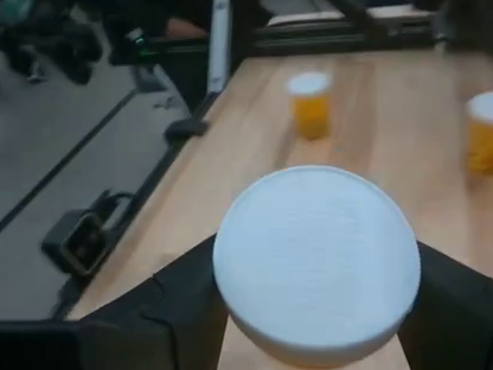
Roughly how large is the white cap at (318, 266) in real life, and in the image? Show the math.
Physical size ≈ 4.3 cm
Edge pixels: (230, 208), (401, 321)
Size in the image = √((401 - 230)² + (321 - 208)²) = 205 px
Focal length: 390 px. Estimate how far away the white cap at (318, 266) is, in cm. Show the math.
Depth = focal length × physical size / size in the image = 390 × 4.3 / 205 = 8.2 cm
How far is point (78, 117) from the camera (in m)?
2.37
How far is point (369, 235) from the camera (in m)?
0.08
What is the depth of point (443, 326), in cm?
7.3
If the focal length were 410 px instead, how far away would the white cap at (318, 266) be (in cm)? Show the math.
Depth = focal length × physical size / size in the image = 410 × 4.3 / 205 = 8.6 cm
